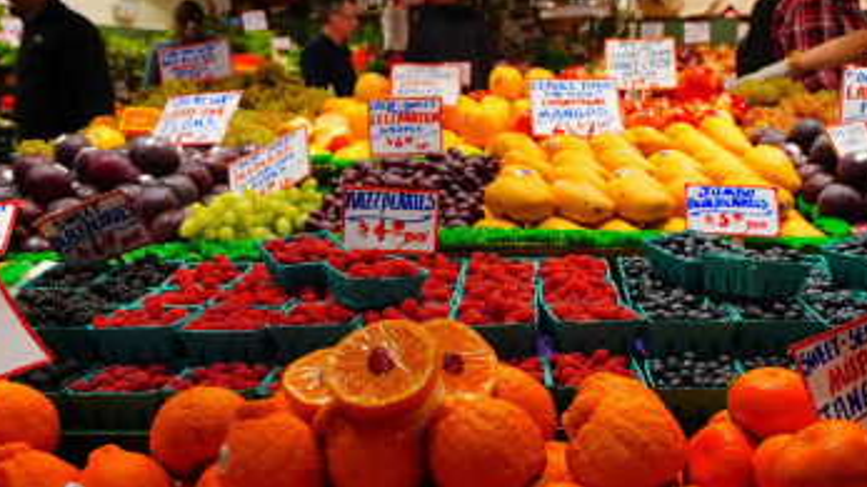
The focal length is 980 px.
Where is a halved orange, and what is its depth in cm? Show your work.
Position in the image: (383, 370)
Endpoints: (328, 385), (438, 353)
Apparent size = √((438 - 328)² + (385 - 353)²) = 115 px
Actual size ≈ 8.0 cm
Depth = focal length × actual size / apparent size = 980 × 8.0 / 115 = 68.2 cm
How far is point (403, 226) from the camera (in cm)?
126.3
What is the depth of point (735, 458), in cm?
70.4
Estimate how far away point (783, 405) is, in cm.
71.1
